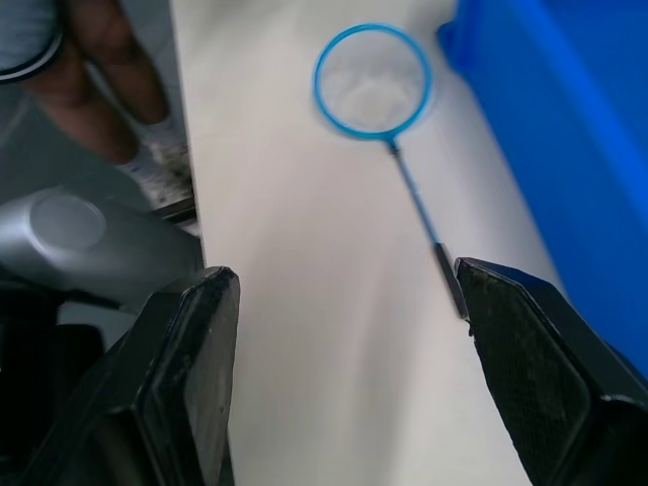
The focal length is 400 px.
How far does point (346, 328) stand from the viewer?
19.0 centimetres

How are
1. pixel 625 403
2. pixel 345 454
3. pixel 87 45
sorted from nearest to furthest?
pixel 625 403 → pixel 345 454 → pixel 87 45

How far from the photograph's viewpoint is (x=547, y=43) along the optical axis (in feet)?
0.517

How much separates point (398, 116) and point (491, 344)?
176 millimetres

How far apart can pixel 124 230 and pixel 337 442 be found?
0.923ft

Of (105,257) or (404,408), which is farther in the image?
(105,257)

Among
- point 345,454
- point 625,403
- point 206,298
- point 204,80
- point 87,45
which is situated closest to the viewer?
point 625,403

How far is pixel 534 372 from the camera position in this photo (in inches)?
2.58

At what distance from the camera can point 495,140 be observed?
0.716 ft

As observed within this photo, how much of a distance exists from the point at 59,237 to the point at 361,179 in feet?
0.822

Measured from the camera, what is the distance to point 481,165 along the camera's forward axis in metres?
0.215

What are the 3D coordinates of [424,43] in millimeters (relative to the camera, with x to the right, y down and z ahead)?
(66, -128, 257)

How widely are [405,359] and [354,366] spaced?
0.076ft

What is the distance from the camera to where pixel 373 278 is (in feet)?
0.647

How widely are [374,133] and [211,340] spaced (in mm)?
180

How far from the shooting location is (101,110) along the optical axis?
33.84 inches

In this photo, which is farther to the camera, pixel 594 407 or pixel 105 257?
pixel 105 257

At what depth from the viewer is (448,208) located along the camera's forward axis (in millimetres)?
208

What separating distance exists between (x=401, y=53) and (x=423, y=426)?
0.214 meters

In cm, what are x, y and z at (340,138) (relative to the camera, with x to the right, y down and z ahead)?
(1.0, -6.0, 23.5)

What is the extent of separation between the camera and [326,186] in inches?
8.76

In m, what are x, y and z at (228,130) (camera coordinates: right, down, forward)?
(-0.060, -0.069, 0.250)

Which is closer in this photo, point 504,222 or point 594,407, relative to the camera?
point 594,407
